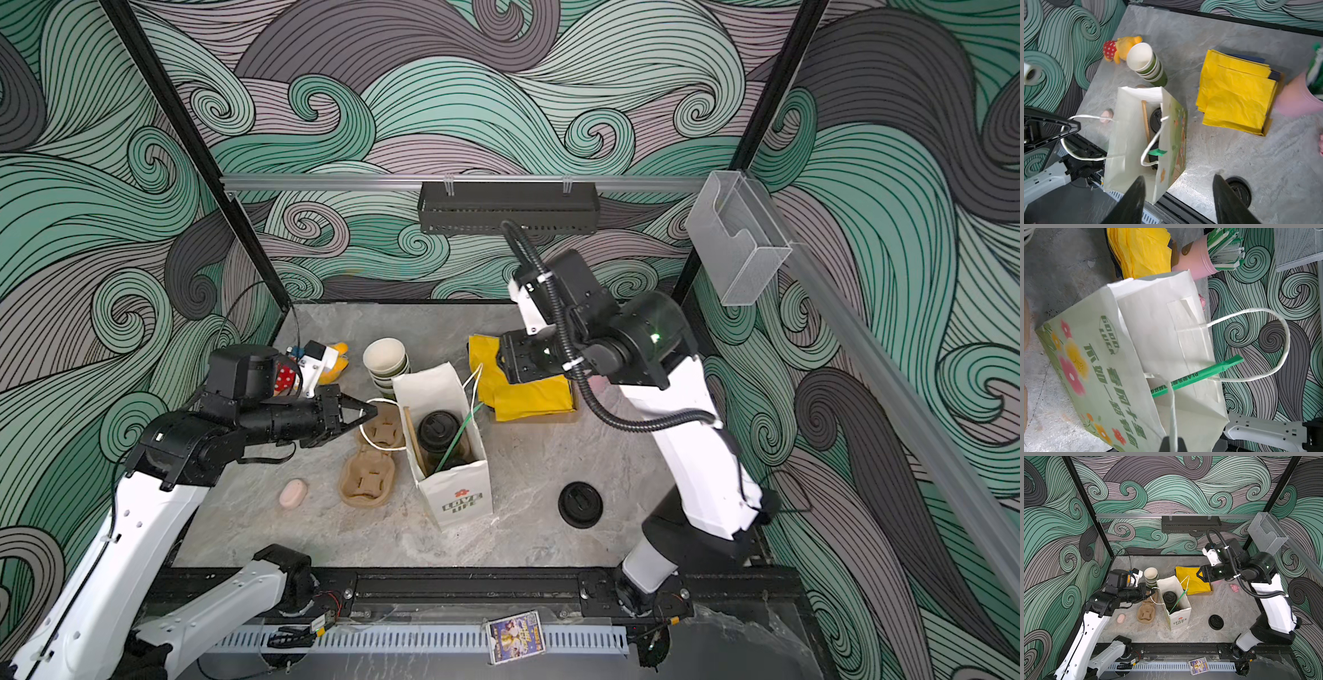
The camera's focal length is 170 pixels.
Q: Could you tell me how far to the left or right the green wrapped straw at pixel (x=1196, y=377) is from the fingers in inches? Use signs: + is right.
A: +1.5
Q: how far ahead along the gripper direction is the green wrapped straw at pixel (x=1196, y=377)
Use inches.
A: 5.1
